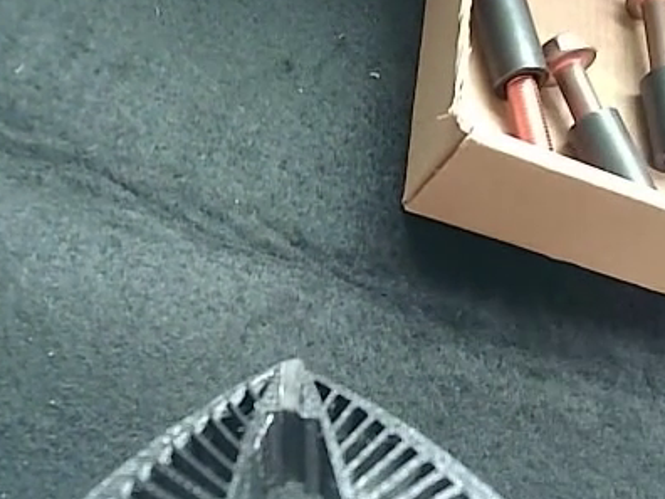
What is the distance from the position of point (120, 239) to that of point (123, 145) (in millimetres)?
26

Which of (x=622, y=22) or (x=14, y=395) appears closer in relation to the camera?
(x=14, y=395)

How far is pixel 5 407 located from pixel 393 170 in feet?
0.383

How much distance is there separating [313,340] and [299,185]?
0.138 feet

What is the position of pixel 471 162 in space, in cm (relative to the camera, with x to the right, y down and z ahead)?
(3.5, -2.2, 19.0)

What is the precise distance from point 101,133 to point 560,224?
12.3 centimetres

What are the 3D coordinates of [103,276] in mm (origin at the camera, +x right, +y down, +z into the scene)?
(-51, 6, 172)

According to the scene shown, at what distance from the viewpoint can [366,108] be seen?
0.723 ft

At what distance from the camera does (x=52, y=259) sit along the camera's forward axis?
171mm

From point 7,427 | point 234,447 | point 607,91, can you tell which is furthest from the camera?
point 607,91

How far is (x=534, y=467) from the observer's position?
0.635 ft

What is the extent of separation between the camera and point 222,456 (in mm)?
103

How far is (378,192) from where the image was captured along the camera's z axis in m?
0.212

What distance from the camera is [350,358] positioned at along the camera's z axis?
0.189m

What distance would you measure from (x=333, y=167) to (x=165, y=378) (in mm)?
75

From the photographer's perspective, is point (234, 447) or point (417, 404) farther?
point (417, 404)

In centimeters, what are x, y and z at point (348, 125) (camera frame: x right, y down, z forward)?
(0.5, -3.5, 21.6)

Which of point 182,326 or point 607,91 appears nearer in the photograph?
point 182,326

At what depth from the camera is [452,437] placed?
0.619 feet

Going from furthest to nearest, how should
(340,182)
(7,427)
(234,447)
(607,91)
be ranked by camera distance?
(607,91) > (340,182) > (7,427) > (234,447)

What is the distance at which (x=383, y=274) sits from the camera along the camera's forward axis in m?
0.203

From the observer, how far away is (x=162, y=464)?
0.098 meters

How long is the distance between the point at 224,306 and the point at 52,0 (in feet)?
0.301
